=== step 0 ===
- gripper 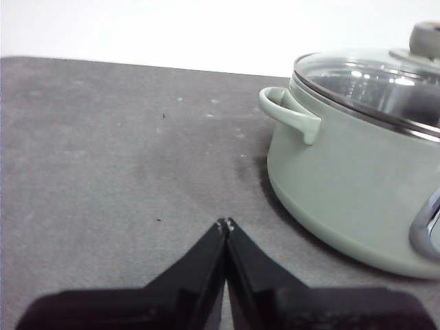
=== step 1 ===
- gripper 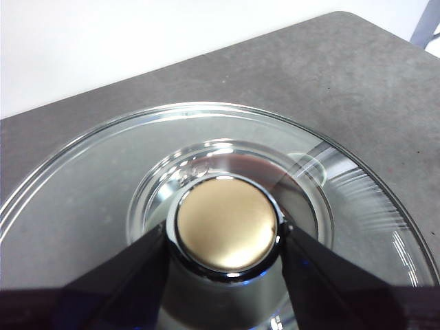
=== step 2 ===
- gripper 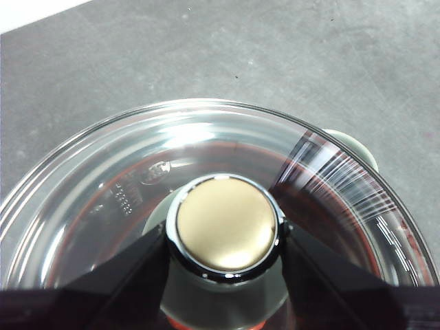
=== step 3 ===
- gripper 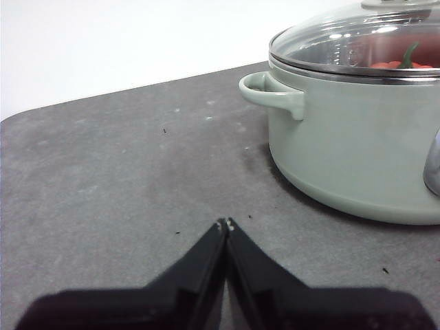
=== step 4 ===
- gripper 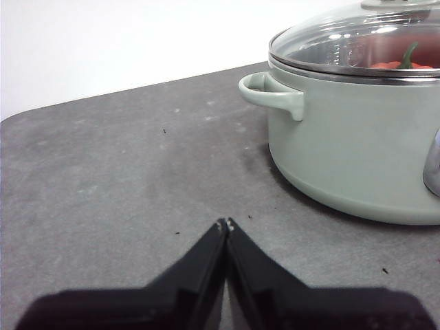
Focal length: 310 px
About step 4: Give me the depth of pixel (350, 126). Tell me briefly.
Approximately 22.7 cm.
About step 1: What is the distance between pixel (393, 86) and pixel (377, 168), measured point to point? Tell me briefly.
~29.4 cm
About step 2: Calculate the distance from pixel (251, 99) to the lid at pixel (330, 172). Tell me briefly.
Best guess: 26.1 cm.
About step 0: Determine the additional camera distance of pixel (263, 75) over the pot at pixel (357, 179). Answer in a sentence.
It's 57.6 cm deeper.
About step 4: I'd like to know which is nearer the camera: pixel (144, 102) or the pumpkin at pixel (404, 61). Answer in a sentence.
The closer one is the pumpkin at pixel (404, 61).
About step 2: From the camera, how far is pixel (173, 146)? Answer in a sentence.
That's 22.1 cm.
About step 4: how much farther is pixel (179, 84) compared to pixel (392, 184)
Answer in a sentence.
The gap is 51.1 cm.
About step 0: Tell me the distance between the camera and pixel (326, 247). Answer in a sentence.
The depth is 30.4 cm.
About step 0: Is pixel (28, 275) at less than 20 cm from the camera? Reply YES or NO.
NO.
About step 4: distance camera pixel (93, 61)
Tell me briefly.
About 70.8 cm.
